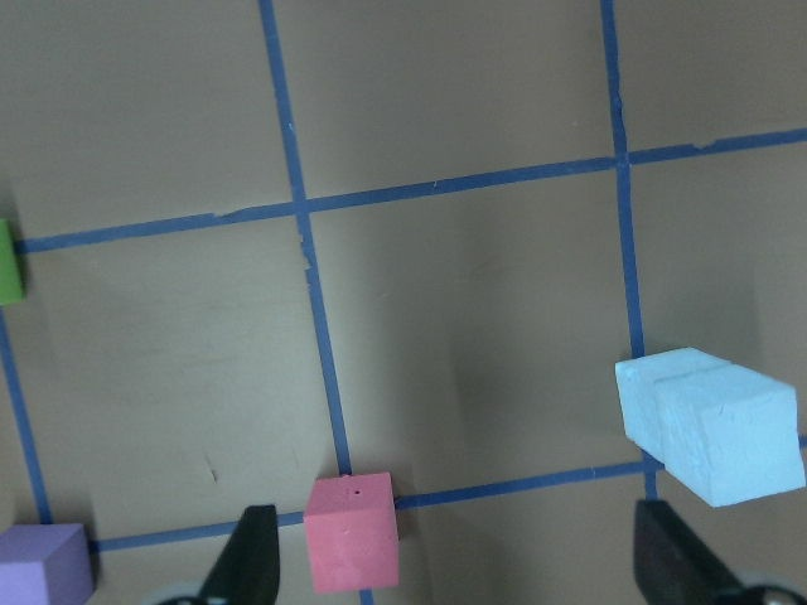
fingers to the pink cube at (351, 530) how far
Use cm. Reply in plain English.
Straight-line range from the fingertips to the pink cube at (351, 530): 28.9 centimeters.
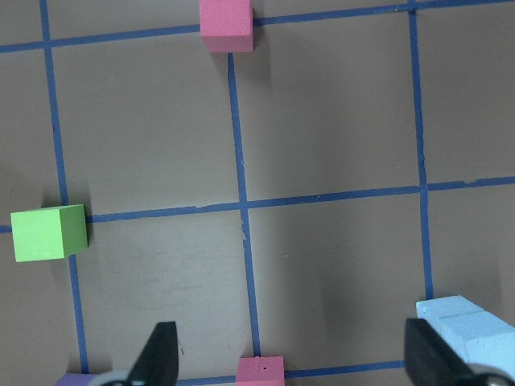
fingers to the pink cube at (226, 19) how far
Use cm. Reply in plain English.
Straight-line range from the fingertips to the pink cube at (226, 19): 37.9 centimeters.
